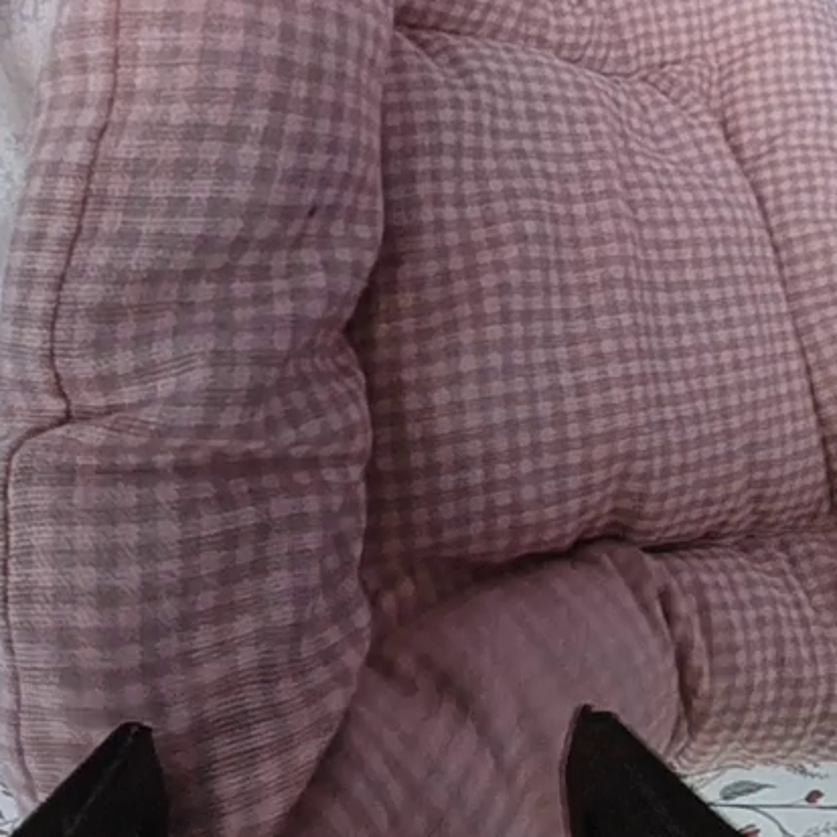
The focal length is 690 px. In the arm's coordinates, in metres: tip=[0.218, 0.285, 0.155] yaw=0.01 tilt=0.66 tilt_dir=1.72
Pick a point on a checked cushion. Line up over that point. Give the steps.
Checked cushion: pixel (519, 329)
Where the gripper would land: (410, 640)
Error right in the image ~ 0.034 m
Error up in the image ~ 0.086 m
Image right, in the arm's axes = (cos(yaw), sin(yaw)) = (cos(0.01), sin(0.01)) = (1.000, 0.010)
Image up, in the arm's axes = (-sin(yaw), cos(yaw)) = (-0.010, 1.000)
Move = error right * image right + error up * image up = 0.034 * (1.000, 0.010) + 0.086 * (-0.010, 1.000) = (0.033, 0.086) m
Target = tip + move = (0.218, 0.285) + (0.033, 0.086) = (0.251, 0.371) m
Length of the move = sqrt(0.033**2 + 0.086**2) = 0.092 m
Lined up before the move (within 0.02 m)? 0.092 >= 0.02, so no
